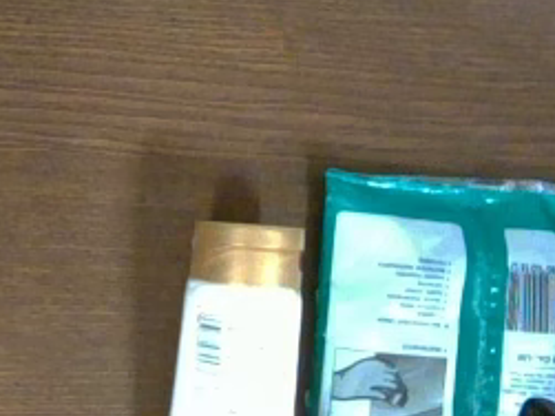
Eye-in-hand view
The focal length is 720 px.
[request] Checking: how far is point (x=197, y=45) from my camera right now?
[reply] Looks like 34 cm.
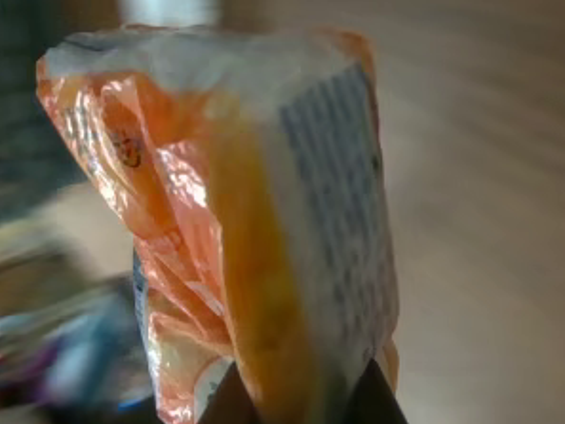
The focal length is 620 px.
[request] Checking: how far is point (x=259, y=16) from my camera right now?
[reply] Looks like 33 cm.
